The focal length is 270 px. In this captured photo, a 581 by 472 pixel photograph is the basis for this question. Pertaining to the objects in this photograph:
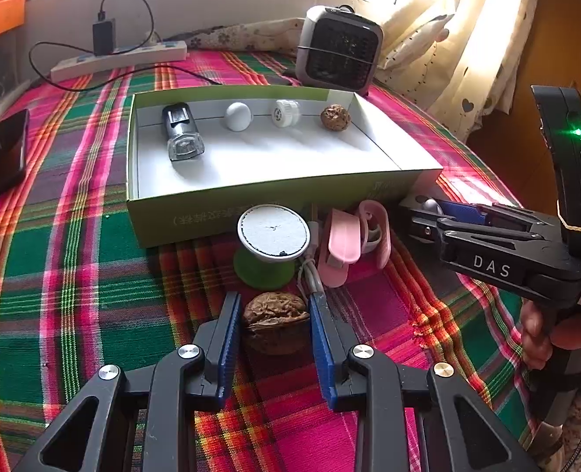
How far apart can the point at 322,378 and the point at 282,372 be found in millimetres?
37

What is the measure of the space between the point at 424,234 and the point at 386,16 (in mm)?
600

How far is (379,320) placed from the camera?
0.459ft

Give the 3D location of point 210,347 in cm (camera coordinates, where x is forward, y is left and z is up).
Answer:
(7.9, 2.5, -3.6)

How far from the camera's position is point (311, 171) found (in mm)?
210

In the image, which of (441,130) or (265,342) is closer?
(265,342)

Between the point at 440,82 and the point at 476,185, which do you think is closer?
the point at 476,185

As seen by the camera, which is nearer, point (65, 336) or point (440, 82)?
point (65, 336)

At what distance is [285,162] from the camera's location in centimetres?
21.0

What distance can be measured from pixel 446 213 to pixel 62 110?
1.361ft

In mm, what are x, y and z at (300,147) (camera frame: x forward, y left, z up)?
(230, -9, 78)

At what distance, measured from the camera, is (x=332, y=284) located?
139 mm

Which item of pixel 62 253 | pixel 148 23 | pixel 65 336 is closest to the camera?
pixel 65 336

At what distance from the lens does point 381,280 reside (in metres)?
0.158

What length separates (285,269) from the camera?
14.1 cm

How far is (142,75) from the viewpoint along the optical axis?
29.7 centimetres

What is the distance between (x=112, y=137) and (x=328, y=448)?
0.271m

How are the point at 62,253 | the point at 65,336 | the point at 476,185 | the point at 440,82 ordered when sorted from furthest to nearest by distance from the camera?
1. the point at 440,82
2. the point at 476,185
3. the point at 62,253
4. the point at 65,336

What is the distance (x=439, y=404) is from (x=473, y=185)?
329 millimetres

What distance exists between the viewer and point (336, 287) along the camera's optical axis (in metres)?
0.140

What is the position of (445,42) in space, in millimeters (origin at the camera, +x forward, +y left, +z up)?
(553, -476, 573)

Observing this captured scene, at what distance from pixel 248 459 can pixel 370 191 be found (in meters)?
0.174

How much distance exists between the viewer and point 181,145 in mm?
175
